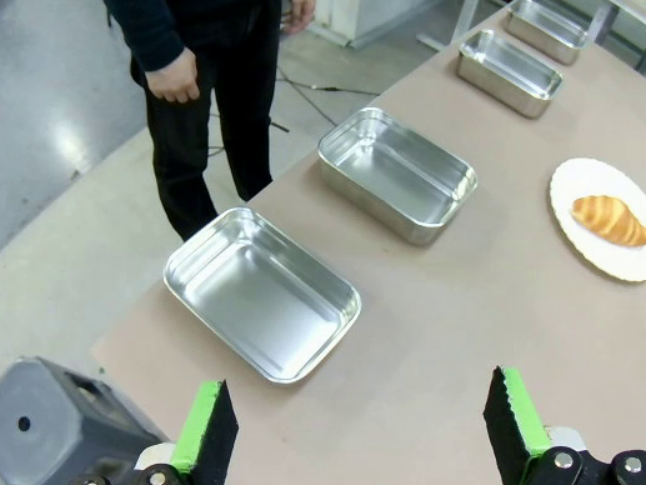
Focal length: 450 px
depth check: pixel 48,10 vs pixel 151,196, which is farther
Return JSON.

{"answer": "pixel 48,10"}

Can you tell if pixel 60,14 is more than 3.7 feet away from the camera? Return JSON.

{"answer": true}

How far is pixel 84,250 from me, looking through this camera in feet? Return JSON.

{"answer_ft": 5.1}

